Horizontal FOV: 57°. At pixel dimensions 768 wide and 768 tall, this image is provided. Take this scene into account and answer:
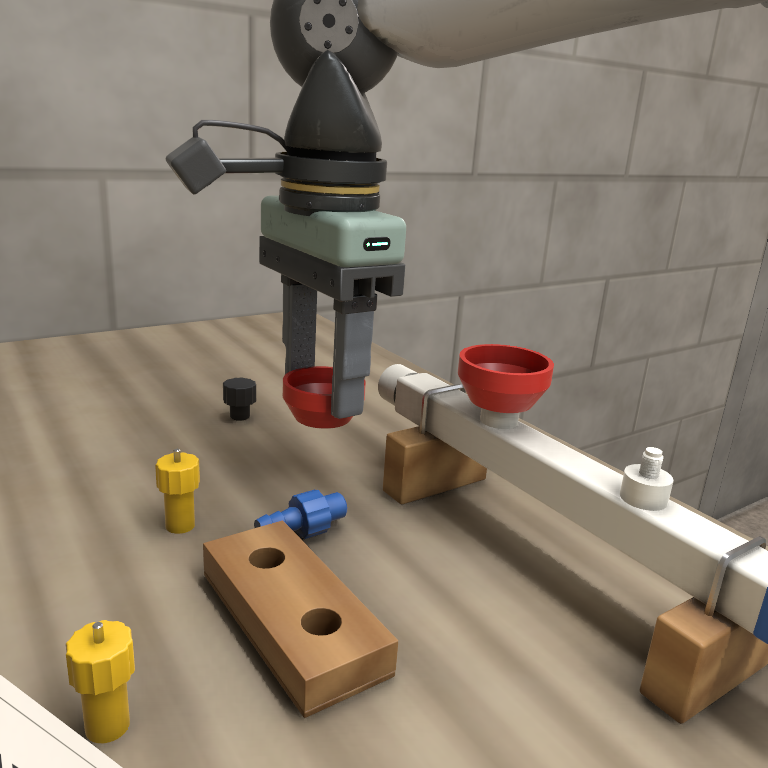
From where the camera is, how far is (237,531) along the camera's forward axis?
450 mm

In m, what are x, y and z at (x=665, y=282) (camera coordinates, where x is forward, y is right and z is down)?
(1.602, 0.635, -0.229)

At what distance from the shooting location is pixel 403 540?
45.3 cm

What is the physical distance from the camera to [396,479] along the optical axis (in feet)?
1.610

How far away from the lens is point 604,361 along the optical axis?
5.150 ft

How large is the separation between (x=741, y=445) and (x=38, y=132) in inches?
78.30

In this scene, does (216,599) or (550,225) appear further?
(550,225)

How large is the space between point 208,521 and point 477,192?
35.26 inches

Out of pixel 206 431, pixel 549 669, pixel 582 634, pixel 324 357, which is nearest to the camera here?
pixel 549 669

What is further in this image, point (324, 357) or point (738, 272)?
point (738, 272)

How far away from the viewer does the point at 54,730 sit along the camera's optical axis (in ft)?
0.594

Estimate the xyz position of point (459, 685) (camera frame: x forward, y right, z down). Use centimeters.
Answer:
(34.0, 3.6, 14.4)

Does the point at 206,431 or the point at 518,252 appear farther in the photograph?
the point at 518,252

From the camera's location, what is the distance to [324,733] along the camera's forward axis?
1.014ft

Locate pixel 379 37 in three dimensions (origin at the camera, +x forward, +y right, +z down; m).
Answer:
(0.390, -0.002, -0.191)

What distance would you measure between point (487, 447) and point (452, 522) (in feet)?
0.210

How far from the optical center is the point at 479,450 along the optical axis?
0.453 metres

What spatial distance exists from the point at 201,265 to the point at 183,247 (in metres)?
0.035

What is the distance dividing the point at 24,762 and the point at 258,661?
19.7 cm

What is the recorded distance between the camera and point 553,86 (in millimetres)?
1223

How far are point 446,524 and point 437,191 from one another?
0.797m

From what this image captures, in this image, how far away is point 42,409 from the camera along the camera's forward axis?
0.602m

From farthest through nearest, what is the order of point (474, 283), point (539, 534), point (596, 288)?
1. point (596, 288)
2. point (474, 283)
3. point (539, 534)
